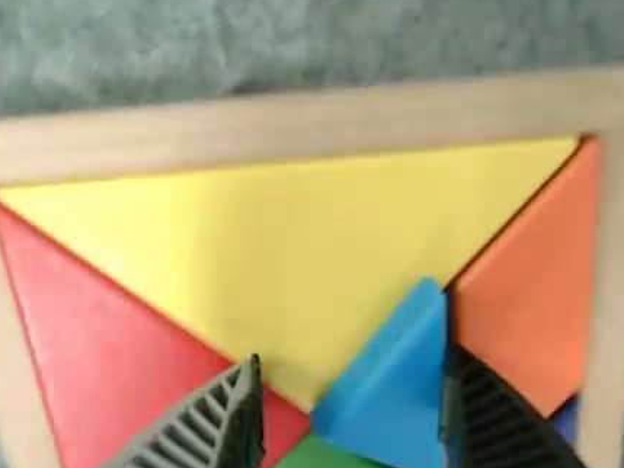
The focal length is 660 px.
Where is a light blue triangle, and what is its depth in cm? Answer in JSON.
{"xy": [384, 390], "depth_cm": 11.3}
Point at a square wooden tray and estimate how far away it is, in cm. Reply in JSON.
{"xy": [291, 112], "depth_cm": 10.1}
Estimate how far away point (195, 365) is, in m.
0.12
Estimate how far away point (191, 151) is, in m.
0.10
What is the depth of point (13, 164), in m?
0.10
